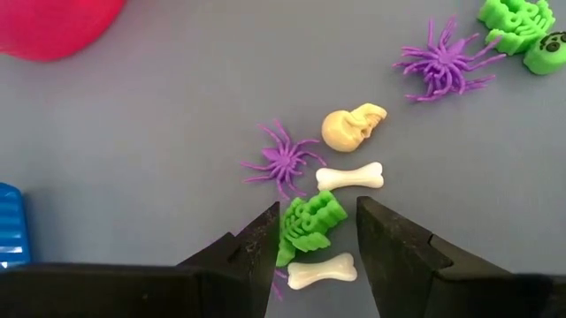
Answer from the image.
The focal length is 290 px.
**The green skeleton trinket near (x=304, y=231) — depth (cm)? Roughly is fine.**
10

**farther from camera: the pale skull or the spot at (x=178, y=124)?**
spot at (x=178, y=124)

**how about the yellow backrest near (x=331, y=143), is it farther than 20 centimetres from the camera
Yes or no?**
No yellow backrest in this image.

